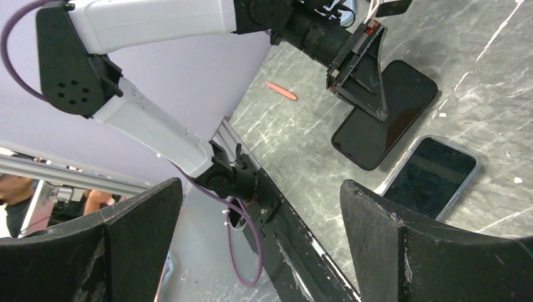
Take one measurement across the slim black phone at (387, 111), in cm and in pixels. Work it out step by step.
Physical span ≈ 16.0 cm
Endpoints: (350, 159), (418, 71)
Apparent span = sqrt((418 - 350)^2 + (159 - 71)^2) = 111 px
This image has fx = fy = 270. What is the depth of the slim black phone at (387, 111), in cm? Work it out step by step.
Distance = focal length * physical span / apparent span = 270 * 16.0 / 111 = 38.9 cm
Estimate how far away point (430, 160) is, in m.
0.339
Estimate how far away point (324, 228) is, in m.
0.439
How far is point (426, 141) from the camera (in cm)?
35.0
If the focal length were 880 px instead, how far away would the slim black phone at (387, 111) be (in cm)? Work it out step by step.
Distance = focal length * physical span / apparent span = 880 * 16.0 / 111 = 126.8 cm
